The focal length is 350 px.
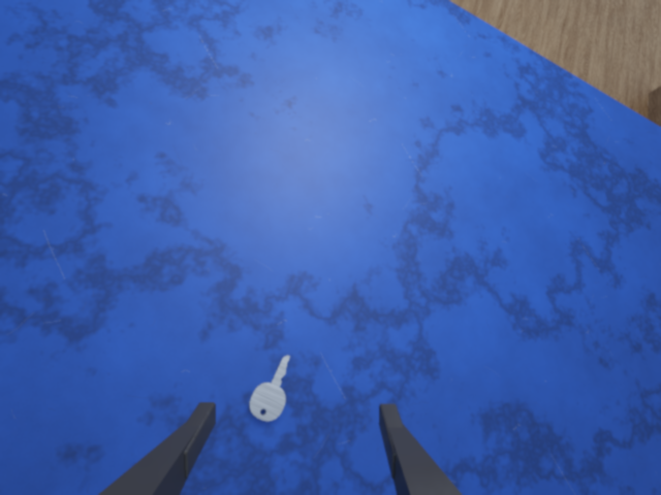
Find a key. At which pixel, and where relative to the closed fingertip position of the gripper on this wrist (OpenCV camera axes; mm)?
(270, 395), offset (-28, 37, 102)

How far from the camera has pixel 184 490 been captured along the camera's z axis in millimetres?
210

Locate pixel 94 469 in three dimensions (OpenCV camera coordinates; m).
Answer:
(-0.138, 0.130, 0.202)

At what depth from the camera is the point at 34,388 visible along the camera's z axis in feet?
0.67

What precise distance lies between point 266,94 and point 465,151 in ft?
0.66

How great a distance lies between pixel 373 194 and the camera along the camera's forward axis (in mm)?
305

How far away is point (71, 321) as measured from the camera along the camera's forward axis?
0.22m

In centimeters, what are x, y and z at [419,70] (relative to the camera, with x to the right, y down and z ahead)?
(9.4, -18.7, 36.4)

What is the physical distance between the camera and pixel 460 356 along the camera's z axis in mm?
282

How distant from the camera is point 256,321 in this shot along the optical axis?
0.816 feet

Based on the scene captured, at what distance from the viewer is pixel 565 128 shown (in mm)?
398

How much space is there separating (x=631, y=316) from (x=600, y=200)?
4.91 inches

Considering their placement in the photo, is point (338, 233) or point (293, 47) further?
point (293, 47)

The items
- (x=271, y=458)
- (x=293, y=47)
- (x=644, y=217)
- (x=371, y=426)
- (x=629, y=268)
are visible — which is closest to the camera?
(x=271, y=458)

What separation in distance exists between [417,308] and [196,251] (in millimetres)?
179

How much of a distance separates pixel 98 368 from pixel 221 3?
325 mm

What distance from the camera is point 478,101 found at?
0.37m

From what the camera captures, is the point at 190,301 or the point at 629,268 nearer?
the point at 190,301
